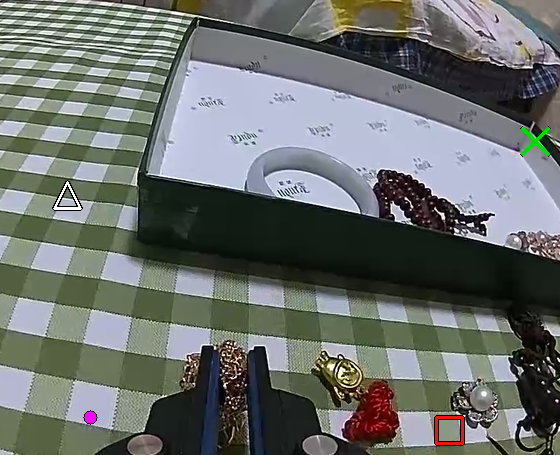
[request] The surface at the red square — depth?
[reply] 14.9 centimeters
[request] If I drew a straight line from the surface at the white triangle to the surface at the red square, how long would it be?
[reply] 18.9 centimeters
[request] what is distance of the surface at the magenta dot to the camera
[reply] 11.6 centimeters
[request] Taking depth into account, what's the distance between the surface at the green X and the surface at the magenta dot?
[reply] 42.0 centimeters
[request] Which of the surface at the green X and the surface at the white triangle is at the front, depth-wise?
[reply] the surface at the white triangle
